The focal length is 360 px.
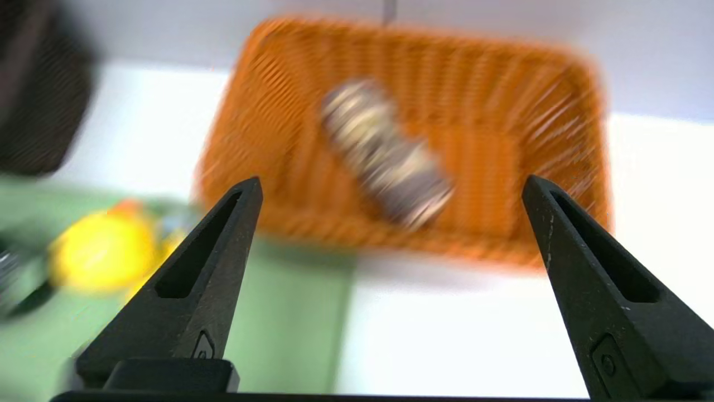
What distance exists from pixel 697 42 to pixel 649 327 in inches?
13.87

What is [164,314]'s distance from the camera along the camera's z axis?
0.242 feet

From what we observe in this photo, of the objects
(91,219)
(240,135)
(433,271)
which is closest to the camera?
(91,219)

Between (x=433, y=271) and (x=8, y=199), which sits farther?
(x=8, y=199)

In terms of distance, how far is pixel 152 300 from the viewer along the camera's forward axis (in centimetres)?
7.7

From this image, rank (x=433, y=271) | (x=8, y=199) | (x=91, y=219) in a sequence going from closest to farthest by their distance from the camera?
1. (x=91, y=219)
2. (x=433, y=271)
3. (x=8, y=199)

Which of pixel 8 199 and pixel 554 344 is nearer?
pixel 554 344

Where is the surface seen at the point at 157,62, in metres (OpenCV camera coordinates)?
(-0.243, -0.171, 0.431)

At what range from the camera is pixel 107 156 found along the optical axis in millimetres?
389

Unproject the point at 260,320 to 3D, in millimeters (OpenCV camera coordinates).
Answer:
(-87, 99, 314)

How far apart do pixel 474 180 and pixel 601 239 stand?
0.270 metres

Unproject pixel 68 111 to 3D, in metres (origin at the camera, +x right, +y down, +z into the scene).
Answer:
(-0.295, -0.095, 0.363)

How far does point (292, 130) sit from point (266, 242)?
11.8cm

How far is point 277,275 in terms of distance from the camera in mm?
329

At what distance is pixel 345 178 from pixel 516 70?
0.184m

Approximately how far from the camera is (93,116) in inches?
16.02

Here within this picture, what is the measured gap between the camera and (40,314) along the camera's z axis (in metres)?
0.317

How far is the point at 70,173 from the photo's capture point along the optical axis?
1.237 feet

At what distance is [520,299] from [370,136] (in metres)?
0.195

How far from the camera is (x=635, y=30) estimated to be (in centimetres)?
29.5

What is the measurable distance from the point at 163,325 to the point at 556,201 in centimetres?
11.2

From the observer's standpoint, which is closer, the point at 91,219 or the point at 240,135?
the point at 91,219

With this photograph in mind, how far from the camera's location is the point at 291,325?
312 mm
